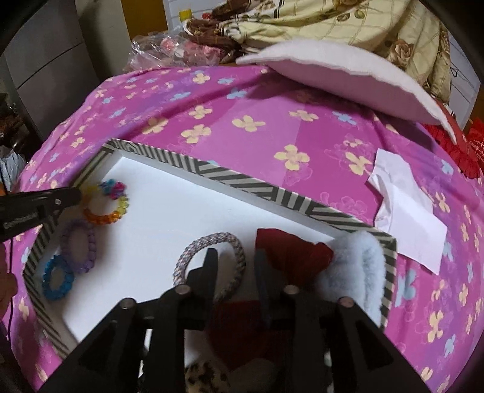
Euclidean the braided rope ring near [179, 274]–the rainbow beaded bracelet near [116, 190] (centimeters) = 13
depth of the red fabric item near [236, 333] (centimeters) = 10
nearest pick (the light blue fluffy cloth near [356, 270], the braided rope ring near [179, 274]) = light blue fluffy cloth
